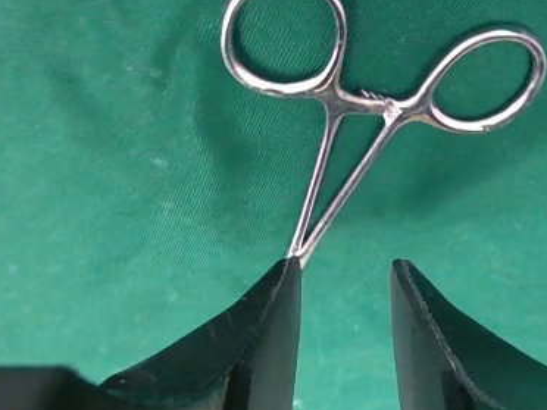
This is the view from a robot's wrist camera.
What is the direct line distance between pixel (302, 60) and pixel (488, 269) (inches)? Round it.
about 4 inches
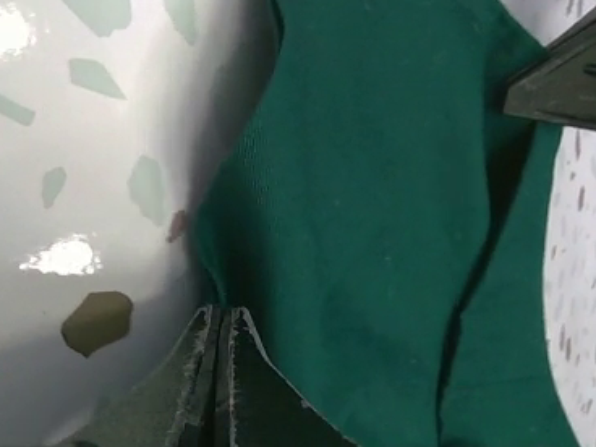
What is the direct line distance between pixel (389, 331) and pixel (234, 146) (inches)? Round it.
about 4 inches
